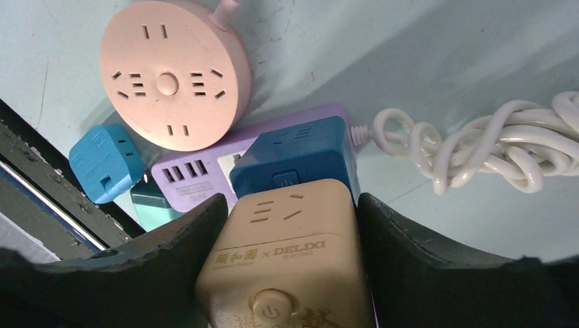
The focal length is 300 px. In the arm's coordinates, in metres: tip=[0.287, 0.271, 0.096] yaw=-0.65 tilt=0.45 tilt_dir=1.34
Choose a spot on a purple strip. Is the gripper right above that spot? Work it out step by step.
Purple strip: at (198, 171)
Spot straight below the gripper: (290, 199)
Gap right in the image: about -0.084 m
Gap up in the image: about -0.023 m (measured parallel to the ground, though from here the point appears above the landing spot)
Image right, in the arm's axes = (cos(yaw), sin(yaw)) = (cos(-0.65), sin(-0.65)) = (0.796, -0.605)
Image up, in the arm's axes = (-sin(yaw), cos(yaw)) = (0.605, 0.796)
Move = gap right * image right + gap up * image up = -0.084 * (0.796, -0.605) + (-0.023) * (0.605, 0.796) = (-0.081, 0.033) m
New position = tip + move = (0.287, 0.271) + (-0.081, 0.033) = (0.206, 0.304) m
Length of the move = sqrt((-0.081)^2 + 0.033^2) = 0.087 m
Lined up (within 0.02 m)? 0.087 >= 0.02, so no
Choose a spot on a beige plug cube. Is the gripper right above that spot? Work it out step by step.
Beige plug cube: at (287, 253)
Spot straight below the gripper: (290, 199)
Gap right in the image: about 0.009 m
Gap up in the image: about 0.016 m (measured parallel to the ground, though from here the point appears below the landing spot)
Image right, in the arm's axes = (cos(yaw), sin(yaw)) = (cos(-0.65), sin(-0.65)) = (0.796, -0.605)
Image up, in the arm's axes = (-sin(yaw), cos(yaw)) = (0.605, 0.796)
Move = gap right * image right + gap up * image up = 0.009 * (0.796, -0.605) + 0.016 * (0.605, 0.796) = (0.017, 0.007) m
New position = tip + move = (0.287, 0.271) + (0.017, 0.007) = (0.304, 0.278) m
Length of the move = sqrt(0.017^2 + 0.007^2) = 0.018 m
Lined up (within 0.02 m)? 0.018 < 0.02, so yes
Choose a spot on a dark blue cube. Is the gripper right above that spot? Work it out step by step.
Dark blue cube: at (293, 154)
Spot straight below the gripper: (290, 199)
Gap right in the image: about 0.001 m
Gap up in the image: about 0.025 m
Image right, in the arm's axes = (cos(yaw), sin(yaw)) = (cos(-0.65), sin(-0.65)) = (0.796, -0.605)
Image up, in the arm's axes = (-sin(yaw), cos(yaw)) = (0.605, 0.796)
Move = gap right * image right + gap up * image up = 0.001 * (0.796, -0.605) + 0.025 * (0.605, 0.796) = (0.016, 0.019) m
New position = tip + move = (0.287, 0.271) + (0.016, 0.019) = (0.303, 0.290) m
Length of the move = sqrt(0.016^2 + 0.019^2) = 0.025 m
Lined up (within 0.02 m)? 0.025 >= 0.02, so no
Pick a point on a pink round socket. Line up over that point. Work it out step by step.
Pink round socket: at (175, 75)
Spot straight below the gripper: (290, 199)
Gap right in the image: about -0.089 m
Gap up in the image: about 0.049 m
Image right, in the arm's axes = (cos(yaw), sin(yaw)) = (cos(-0.65), sin(-0.65)) = (0.796, -0.605)
Image up, in the arm's axes = (-sin(yaw), cos(yaw)) = (0.605, 0.796)
Move = gap right * image right + gap up * image up = -0.089 * (0.796, -0.605) + 0.049 * (0.605, 0.796) = (-0.041, 0.093) m
New position = tip + move = (0.287, 0.271) + (-0.041, 0.093) = (0.246, 0.364) m
Length of the move = sqrt((-0.041)^2 + 0.093^2) = 0.102 m
Lined up to begin with (within 0.02 m)? 0.102 >= 0.02, so no
